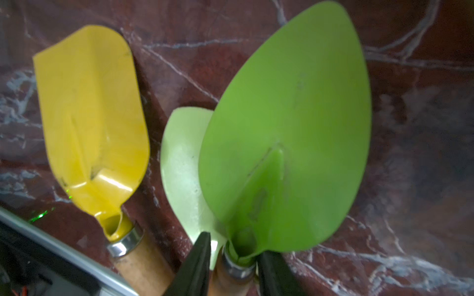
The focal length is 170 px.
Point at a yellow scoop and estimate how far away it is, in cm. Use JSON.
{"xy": [89, 115], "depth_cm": 8.2}
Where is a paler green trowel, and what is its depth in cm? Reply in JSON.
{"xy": [182, 166], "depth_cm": 9.9}
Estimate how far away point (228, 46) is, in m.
0.083
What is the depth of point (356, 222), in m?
0.094
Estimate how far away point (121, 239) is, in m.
0.093
